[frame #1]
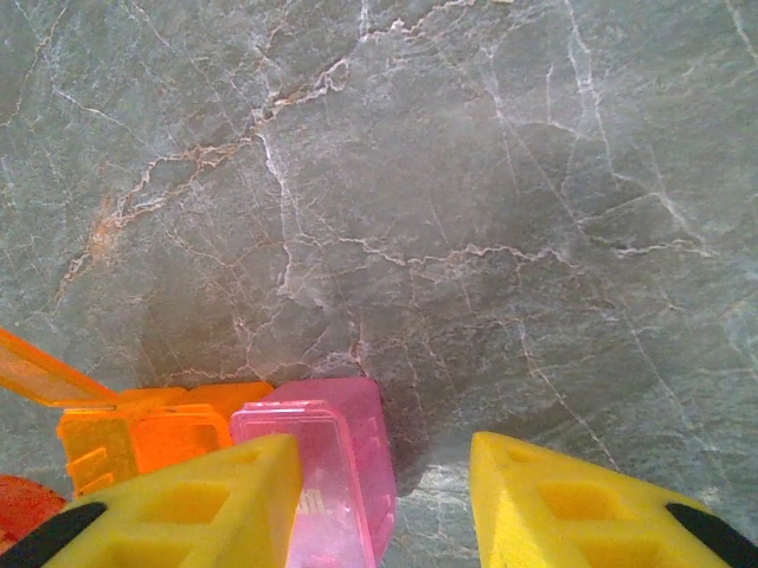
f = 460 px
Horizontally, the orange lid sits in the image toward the left.
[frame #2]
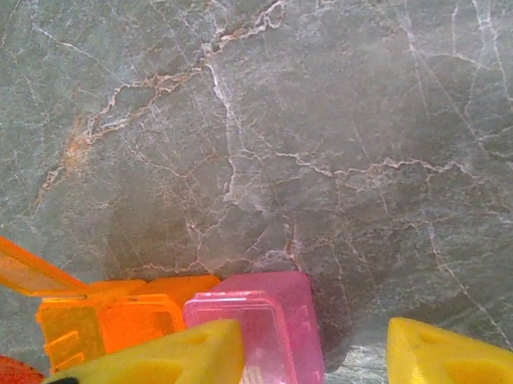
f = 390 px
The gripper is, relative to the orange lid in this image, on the right.
